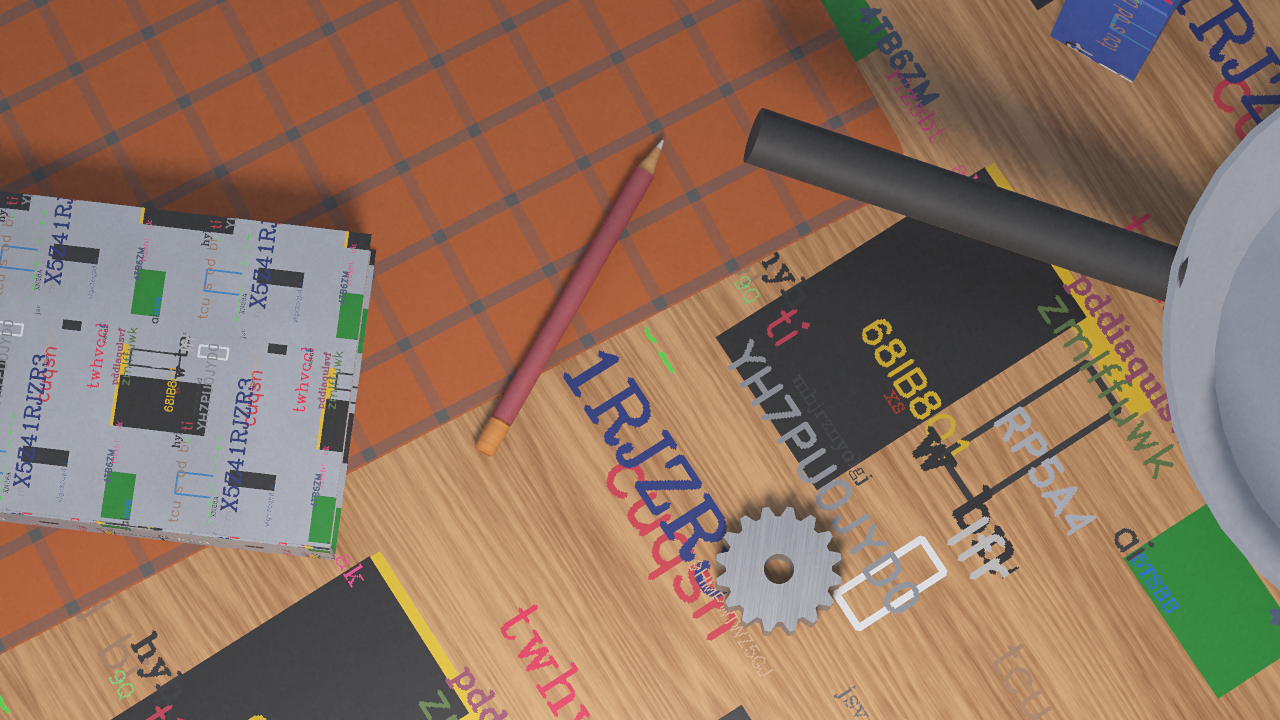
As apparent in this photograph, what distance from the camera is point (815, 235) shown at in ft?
4.51

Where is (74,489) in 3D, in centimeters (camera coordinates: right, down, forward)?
(-21.3, 4.9, 132.5)

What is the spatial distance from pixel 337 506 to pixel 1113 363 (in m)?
0.31

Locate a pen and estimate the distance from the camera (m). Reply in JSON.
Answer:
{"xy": [568, 304], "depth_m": 1.360}

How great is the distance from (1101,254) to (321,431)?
30.2cm

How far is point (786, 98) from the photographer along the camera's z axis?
4.546ft

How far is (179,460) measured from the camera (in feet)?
4.36

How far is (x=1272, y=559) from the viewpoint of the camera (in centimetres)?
131.9

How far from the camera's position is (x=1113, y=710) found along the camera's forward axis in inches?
52.77

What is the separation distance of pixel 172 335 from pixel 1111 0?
377mm

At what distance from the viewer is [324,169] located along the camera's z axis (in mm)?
1378

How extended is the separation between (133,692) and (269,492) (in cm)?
9.4

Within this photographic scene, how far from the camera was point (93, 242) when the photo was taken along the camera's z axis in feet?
4.41

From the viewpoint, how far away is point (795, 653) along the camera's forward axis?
1344 mm

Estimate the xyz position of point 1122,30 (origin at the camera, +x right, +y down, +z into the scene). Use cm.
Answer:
(18.4, -12.6, 133.9)
